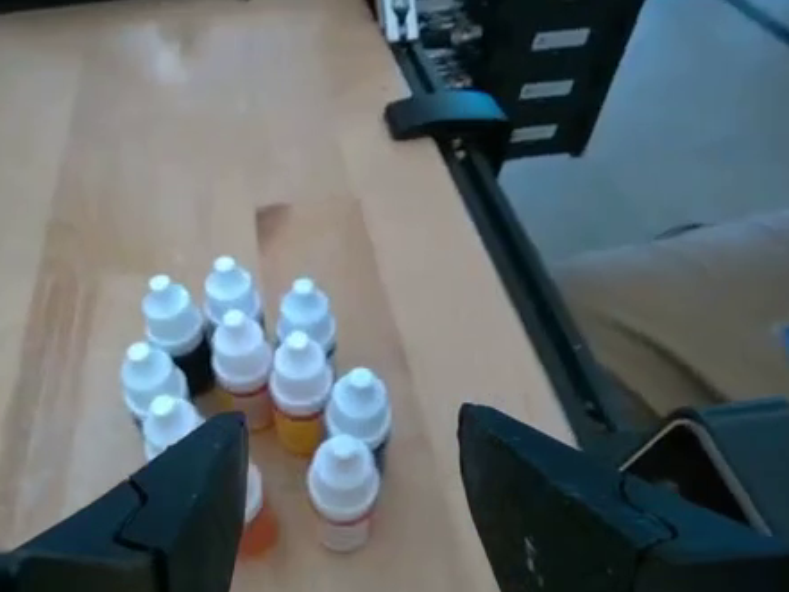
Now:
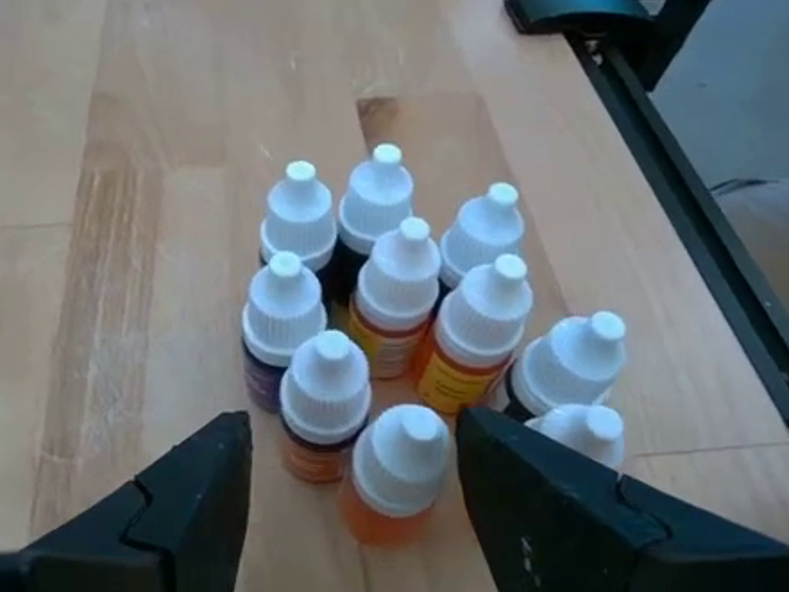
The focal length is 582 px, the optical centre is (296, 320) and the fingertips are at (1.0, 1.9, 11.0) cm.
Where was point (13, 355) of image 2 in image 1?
out of view
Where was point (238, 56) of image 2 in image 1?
[164, 181]
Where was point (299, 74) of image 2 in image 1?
[209, 191]
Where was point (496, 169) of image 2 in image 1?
[364, 256]
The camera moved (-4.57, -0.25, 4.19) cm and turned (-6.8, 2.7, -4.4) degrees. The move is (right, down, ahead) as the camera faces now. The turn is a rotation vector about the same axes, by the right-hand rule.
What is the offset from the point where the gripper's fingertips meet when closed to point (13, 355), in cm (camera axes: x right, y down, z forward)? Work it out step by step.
Match in image 1: out of view, so can't triangulate
Depth ≈ 14.9 cm
Right of the camera = (x - centre x) · depth / focal length = (13 - 296) · 14.9 / 582 = -7.2 cm
Down from the camera = (y - centre y) · depth / focal length = (355 - 320) · 14.9 / 582 = 0.9 cm
From the fingertips = (right, down, depth) - fingertips = (-7.2, 0.9, 14.9) - (1.0, 1.9, 11.0) = (-8.2, -1.0, 3.9) cm
Is that point where the fingertips would close? no
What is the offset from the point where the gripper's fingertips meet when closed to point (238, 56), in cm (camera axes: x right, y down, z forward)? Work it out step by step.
Match in image 1: (164, 181)
Lens distortion: small
With the camera's turn undone = (164, 181) rotated by (6.8, -2.7, 4.4) degrees = (144, 92)
Parallax in x = 144 - 238 = -94 px
Pixels from centre = 144 - 296 = -152 px
Depth = (focal length · move right - pixels from centre · move ahead) / parallax = (582 · (-4.57) - (-152) · 4.19) / (-94) = (-2659.74 - (-636.88)) / (-94) = -2022.86 / (-94) = 21.5 cm
Right of the camera ≈ -2.1 cm
Down from the camera ≈ -9.9 cm
From the fingertips = (right, down, depth) - fingertips = (-2.1, -9.9, 21.5) - (1.0, 1.9, 11.0) = (-3.1, -11.8, 10.5) cm
Is that point where the fingertips would close? no
